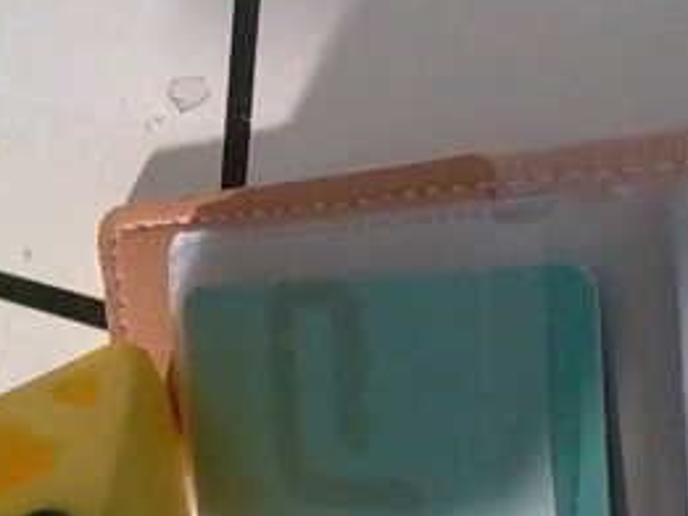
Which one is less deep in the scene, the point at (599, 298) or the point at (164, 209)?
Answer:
the point at (599, 298)
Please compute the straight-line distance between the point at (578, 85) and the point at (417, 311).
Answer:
0.027m
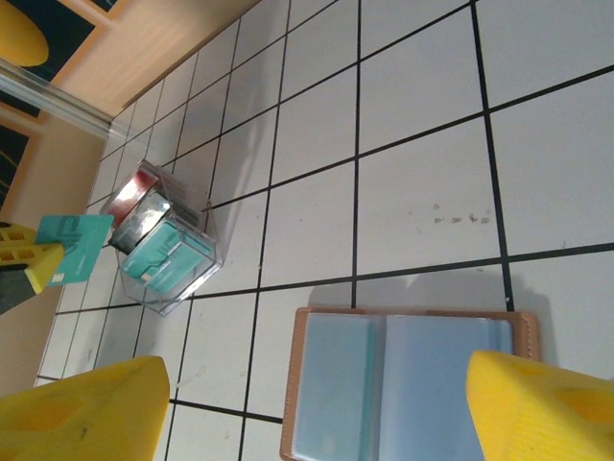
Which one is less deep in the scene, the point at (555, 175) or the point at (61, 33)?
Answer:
the point at (555, 175)
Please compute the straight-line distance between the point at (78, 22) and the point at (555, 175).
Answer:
0.719m
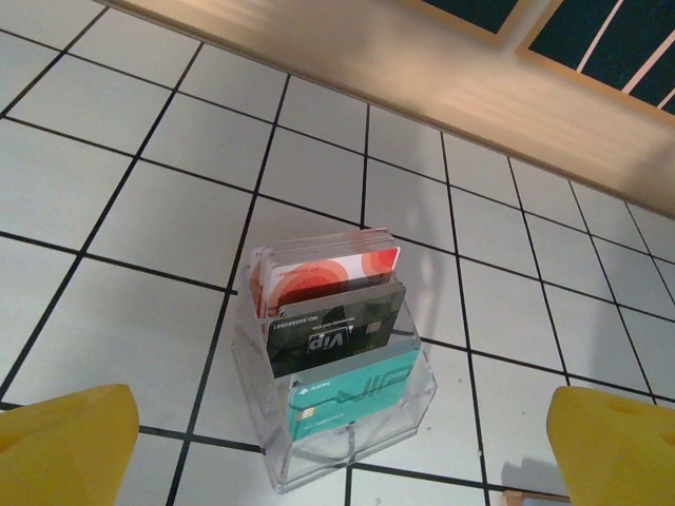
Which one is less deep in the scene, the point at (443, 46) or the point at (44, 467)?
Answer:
the point at (44, 467)
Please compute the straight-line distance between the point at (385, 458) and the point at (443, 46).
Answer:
0.440m
